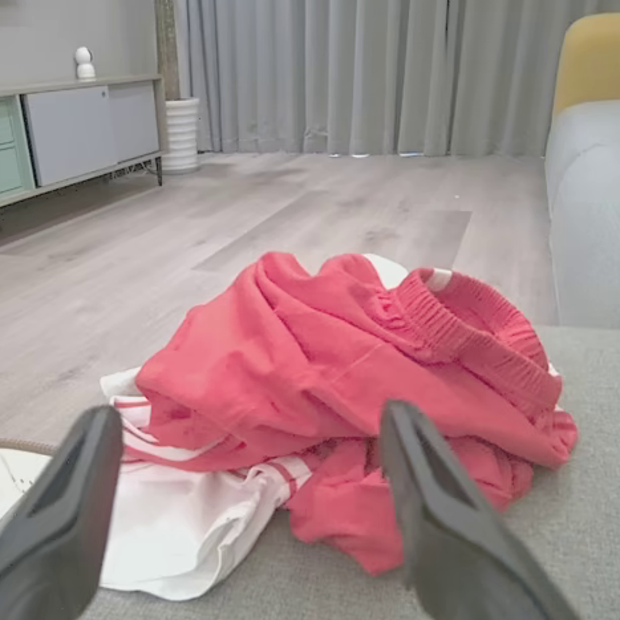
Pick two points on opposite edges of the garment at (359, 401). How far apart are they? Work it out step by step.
True size ~ 13.7 cm
Opposite edges: (297, 535), (421, 269)
Size in pixels = sqrt((421 - 297)**2 + (535 - 269)**2) = 293 px
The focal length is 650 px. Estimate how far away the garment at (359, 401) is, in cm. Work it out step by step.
Depth = focal length * true size / size in pixels = 650 * 13.7 / 293 = 30.4 cm
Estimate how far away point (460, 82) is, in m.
3.570
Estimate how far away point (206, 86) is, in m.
4.092
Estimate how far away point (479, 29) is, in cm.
342.6
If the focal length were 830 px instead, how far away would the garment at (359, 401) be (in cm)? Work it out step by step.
Depth = focal length * true size / size in pixels = 830 * 13.7 / 293 = 38.8 cm
